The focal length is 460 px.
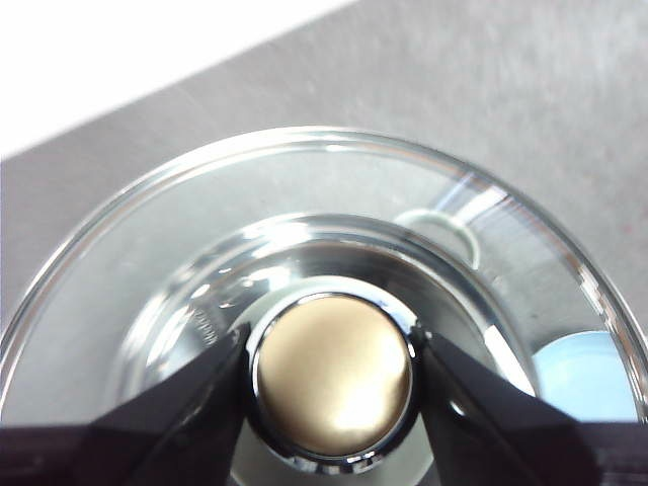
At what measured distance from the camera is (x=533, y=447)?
0.218 feet

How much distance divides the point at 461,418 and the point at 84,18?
58.8 centimetres

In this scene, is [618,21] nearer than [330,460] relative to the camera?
No

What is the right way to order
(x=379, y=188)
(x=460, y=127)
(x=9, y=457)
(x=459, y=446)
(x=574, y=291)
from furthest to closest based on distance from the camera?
(x=460, y=127) > (x=379, y=188) > (x=574, y=291) > (x=459, y=446) > (x=9, y=457)

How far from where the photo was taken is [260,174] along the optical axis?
502 mm

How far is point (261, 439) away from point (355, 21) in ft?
2.384

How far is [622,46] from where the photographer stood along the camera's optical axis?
676 mm

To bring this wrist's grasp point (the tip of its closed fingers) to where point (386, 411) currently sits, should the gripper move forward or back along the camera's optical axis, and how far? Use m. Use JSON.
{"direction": "back", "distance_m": 0.034}

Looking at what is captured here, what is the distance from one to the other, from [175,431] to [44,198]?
20.98 inches

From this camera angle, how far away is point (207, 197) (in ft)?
1.593

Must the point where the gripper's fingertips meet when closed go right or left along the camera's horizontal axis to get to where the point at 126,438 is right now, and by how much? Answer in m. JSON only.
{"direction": "left", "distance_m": 0.029}

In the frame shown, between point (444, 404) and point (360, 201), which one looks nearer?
point (444, 404)

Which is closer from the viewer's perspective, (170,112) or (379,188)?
(379,188)

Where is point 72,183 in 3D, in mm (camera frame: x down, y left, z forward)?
(-68, 295, 527)

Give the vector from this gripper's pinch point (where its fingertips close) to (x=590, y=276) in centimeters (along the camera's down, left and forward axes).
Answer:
(-1.5, -9.1, 2.9)

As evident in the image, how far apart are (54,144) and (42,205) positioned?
0.096m

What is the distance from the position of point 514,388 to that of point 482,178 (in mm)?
111

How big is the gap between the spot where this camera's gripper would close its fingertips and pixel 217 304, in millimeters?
76

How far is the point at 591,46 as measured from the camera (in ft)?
2.218

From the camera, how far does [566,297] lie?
0.442 metres

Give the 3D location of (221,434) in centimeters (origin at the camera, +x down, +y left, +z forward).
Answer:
(4.1, 2.4, 9.9)

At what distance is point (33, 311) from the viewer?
0.151 m

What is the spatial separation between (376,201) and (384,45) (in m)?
0.307

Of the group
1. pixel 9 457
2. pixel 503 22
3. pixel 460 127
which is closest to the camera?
pixel 9 457

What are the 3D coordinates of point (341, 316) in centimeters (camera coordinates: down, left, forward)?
(1.7, -0.2, 10.8)

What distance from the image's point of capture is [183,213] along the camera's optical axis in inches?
18.71

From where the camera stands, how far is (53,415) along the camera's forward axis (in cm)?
39.5
